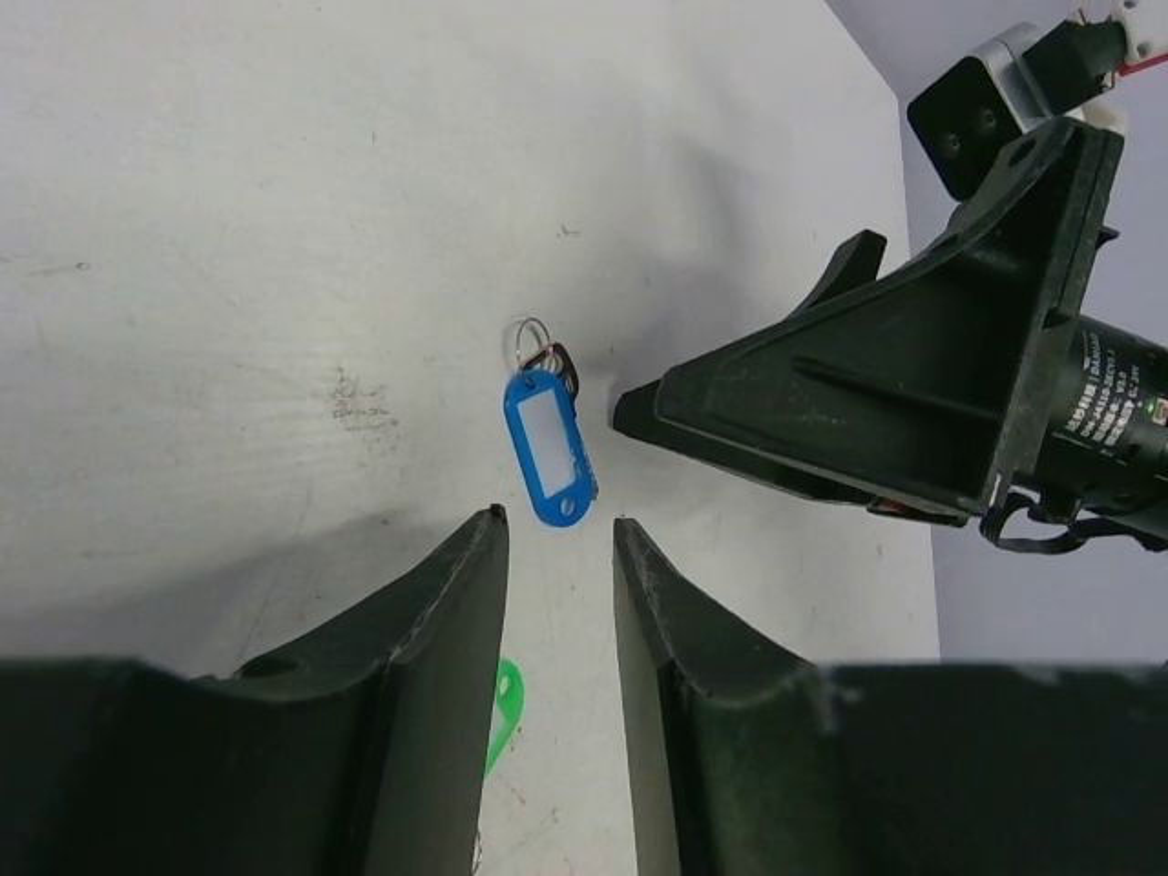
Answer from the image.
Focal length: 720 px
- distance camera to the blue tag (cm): 21.3
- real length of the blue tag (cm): 4.9
